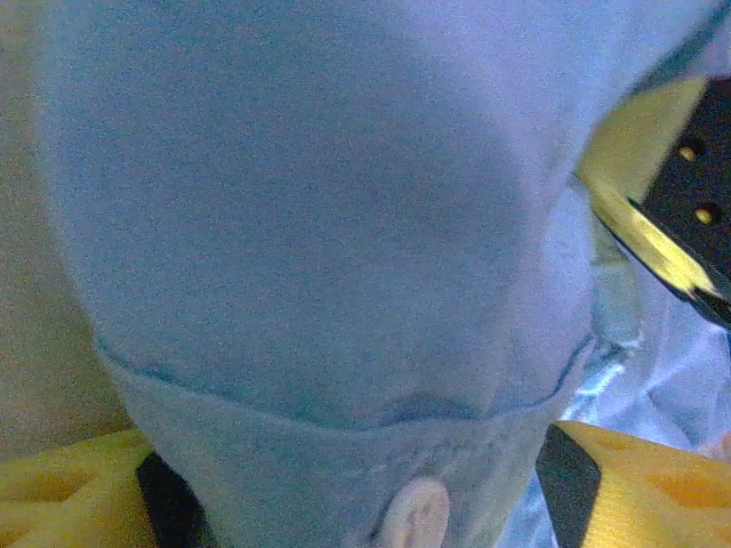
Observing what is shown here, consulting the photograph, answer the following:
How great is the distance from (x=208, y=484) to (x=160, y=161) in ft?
0.164

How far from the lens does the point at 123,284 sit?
6.6 cm

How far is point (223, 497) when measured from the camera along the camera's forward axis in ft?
0.231

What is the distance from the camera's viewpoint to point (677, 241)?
4.65 inches

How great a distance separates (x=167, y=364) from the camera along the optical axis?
0.067 m

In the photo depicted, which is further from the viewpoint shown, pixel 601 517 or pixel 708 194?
pixel 708 194

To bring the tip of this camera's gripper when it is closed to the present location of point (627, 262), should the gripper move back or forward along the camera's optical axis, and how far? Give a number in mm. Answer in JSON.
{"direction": "forward", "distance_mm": 71}

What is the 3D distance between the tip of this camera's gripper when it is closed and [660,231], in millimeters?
94

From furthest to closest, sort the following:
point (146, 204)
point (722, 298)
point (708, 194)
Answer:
point (722, 298), point (708, 194), point (146, 204)

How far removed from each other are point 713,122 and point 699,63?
0.059 ft

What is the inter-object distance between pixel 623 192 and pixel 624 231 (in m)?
0.027

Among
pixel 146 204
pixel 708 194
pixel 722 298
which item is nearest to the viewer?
pixel 146 204

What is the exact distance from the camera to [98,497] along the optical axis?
0.062 metres

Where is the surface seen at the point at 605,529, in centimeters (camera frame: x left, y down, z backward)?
(-3.8, 4.0, -7.0)

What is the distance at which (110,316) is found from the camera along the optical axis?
0.067m

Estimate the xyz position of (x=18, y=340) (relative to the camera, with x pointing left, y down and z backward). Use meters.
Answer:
(0.060, 0.012, -0.076)

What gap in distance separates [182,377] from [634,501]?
2.65 inches

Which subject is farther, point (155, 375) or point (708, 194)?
point (708, 194)

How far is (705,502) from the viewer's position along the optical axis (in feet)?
0.220

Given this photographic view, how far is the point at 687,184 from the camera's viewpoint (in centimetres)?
11.6

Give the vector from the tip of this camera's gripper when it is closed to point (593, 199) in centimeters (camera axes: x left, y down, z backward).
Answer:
(-7.3, -5.4, -4.9)

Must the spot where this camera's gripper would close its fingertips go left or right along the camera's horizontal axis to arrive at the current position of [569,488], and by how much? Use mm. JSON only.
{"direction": "right", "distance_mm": 36}

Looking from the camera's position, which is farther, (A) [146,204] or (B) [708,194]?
(B) [708,194]

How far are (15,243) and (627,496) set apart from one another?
0.102 meters

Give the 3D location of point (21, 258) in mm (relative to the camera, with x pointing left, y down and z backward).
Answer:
(57, -2, -73)

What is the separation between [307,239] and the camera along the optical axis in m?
0.066

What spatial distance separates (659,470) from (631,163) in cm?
8.7
